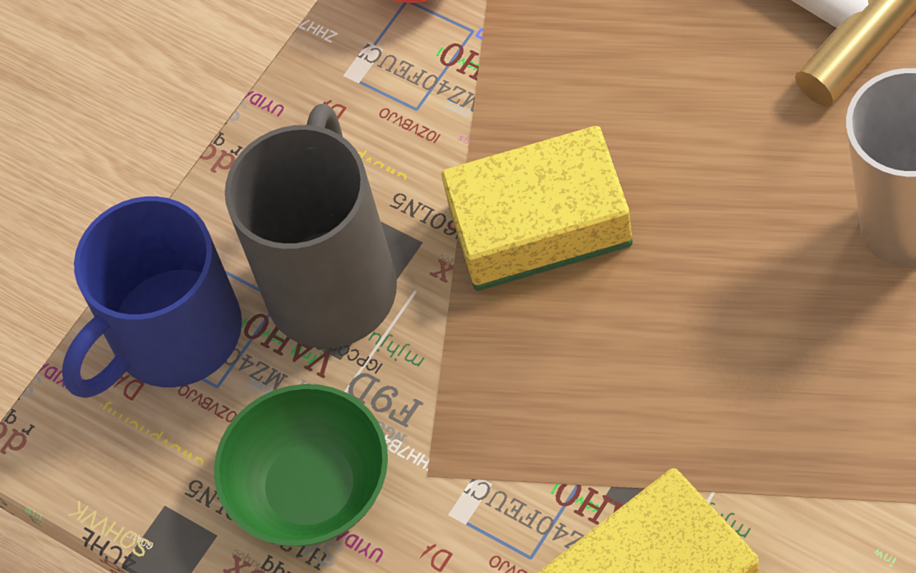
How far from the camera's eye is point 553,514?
1.340m

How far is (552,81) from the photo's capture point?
1.469 meters

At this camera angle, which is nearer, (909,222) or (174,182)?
(909,222)

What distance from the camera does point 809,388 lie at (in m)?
1.356

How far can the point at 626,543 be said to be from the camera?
129.8cm

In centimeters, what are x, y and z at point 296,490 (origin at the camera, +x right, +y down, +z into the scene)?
(-8.7, 11.1, 136.0)

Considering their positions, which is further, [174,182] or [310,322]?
[174,182]

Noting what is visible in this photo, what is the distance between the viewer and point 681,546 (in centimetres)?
129.4

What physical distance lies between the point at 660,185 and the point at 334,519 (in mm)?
269

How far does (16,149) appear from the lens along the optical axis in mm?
2394

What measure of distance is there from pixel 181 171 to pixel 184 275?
0.939m

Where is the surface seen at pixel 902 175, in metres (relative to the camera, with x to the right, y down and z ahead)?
(0.227, -0.057, 1.282)

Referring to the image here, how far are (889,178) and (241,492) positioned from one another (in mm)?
382

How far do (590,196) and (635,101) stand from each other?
9.7 centimetres

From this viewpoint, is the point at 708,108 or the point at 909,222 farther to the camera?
the point at 708,108

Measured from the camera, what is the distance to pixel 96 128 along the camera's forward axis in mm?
2395

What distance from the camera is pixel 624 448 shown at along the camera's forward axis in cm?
135.3
